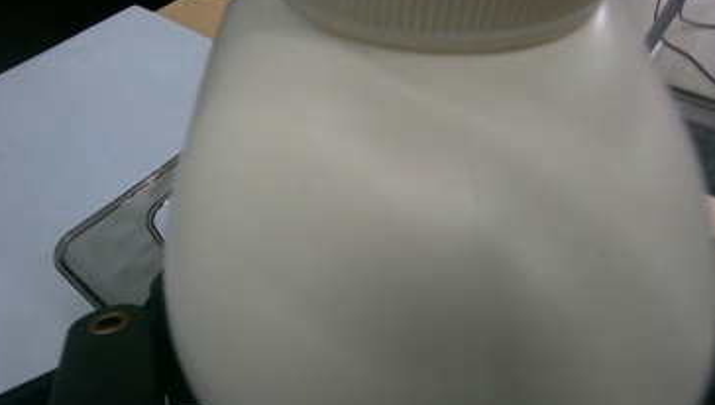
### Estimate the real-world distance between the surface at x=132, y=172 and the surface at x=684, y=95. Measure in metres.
1.558 m

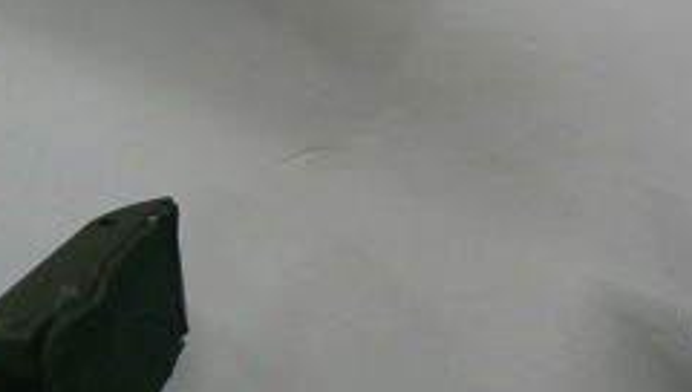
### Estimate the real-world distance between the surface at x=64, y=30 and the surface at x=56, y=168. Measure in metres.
0.040 m

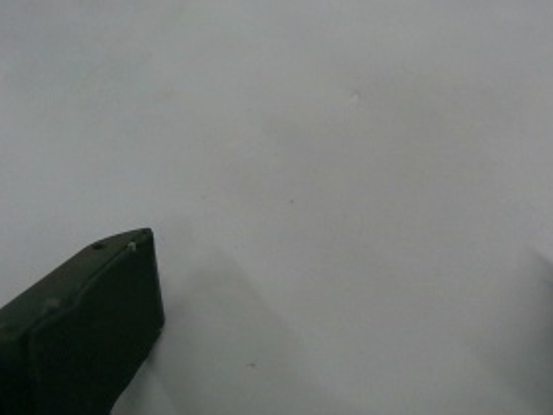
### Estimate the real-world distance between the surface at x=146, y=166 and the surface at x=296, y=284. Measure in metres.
0.053 m

